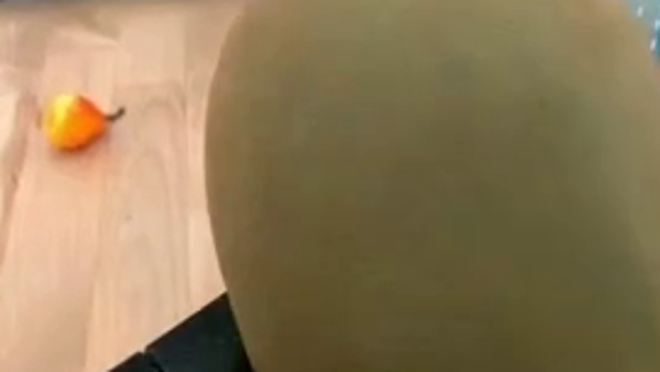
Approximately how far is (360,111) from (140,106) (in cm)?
46.3

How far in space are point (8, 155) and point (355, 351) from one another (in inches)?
17.74

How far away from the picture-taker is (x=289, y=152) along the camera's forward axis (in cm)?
6.6

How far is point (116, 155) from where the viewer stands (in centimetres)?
47.4

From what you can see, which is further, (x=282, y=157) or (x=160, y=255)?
(x=160, y=255)

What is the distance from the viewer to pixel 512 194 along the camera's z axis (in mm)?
63

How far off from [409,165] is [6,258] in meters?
0.40

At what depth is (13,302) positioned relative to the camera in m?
0.40

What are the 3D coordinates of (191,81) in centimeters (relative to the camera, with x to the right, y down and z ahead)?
(-8.9, -6.9, 52.5)

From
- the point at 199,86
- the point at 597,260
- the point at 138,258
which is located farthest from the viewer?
the point at 199,86

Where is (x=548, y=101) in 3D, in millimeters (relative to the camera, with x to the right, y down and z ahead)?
(18, -7, 62)

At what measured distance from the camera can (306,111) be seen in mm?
65

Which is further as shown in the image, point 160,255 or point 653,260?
point 160,255

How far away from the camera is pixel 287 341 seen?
0.232 ft

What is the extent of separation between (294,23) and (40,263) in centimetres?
38.1

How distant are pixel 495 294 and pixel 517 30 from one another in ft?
0.07

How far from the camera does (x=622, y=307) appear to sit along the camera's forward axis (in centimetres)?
6.4

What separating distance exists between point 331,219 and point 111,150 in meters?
0.43

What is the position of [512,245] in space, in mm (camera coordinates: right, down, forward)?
(15, 5, 63)

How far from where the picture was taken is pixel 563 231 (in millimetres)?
63

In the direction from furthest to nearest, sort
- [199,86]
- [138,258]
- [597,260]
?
[199,86] > [138,258] > [597,260]

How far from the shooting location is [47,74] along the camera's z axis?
0.54 meters

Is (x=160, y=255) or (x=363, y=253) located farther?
(x=160, y=255)
